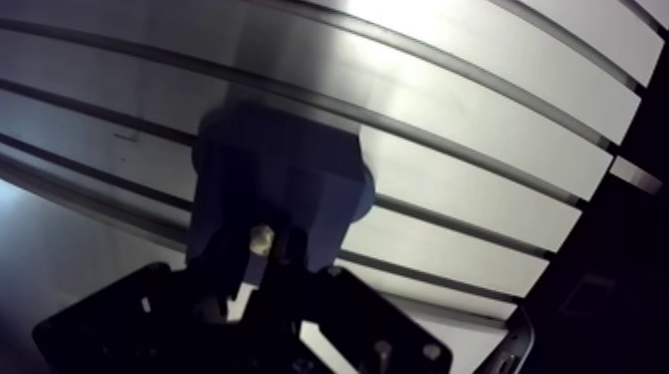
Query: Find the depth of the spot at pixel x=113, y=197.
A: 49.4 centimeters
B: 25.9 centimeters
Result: B
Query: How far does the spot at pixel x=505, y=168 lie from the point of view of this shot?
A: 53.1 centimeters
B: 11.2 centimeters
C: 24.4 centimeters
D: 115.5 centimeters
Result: C
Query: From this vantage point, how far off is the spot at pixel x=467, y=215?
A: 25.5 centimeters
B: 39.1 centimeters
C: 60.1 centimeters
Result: A
